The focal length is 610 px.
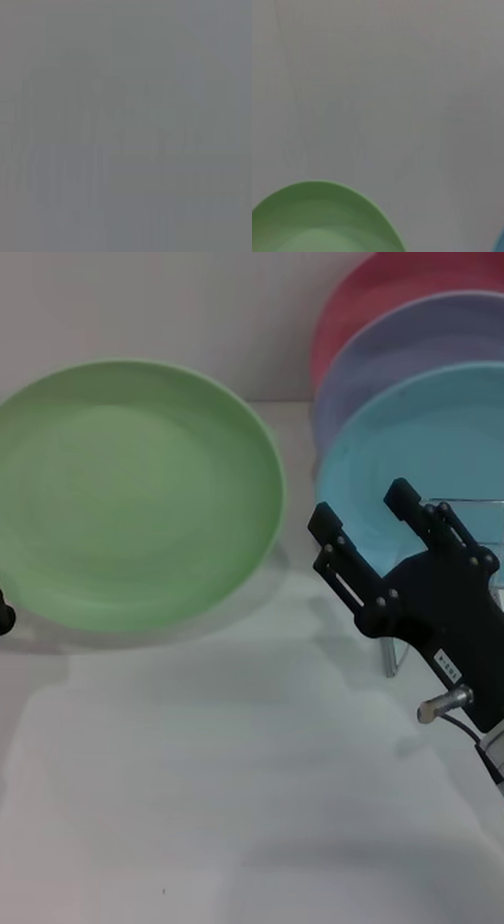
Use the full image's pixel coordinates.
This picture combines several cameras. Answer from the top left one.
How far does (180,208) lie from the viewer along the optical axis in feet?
1.48

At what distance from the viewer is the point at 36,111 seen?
0.45m

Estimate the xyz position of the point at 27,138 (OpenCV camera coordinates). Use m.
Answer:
(-0.071, 0.009, 0.441)

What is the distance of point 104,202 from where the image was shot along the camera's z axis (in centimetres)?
44.3

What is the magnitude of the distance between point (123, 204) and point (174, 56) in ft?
0.38

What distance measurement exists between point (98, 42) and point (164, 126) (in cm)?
7.9

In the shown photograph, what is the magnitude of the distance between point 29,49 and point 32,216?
4.79 inches

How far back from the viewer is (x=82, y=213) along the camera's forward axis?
440mm

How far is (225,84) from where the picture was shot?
46.6 centimetres

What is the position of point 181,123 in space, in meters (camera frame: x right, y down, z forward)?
(0.041, -0.002, 0.458)

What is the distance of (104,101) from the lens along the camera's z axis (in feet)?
1.48

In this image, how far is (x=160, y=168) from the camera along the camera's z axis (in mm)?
451

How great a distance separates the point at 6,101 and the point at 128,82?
9.1 cm

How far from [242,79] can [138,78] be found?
0.08 metres

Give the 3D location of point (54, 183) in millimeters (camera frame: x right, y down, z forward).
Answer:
(-52, 41, 440)

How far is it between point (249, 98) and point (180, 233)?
0.11 m

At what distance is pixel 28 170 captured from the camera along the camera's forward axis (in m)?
0.44

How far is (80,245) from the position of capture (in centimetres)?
43.7
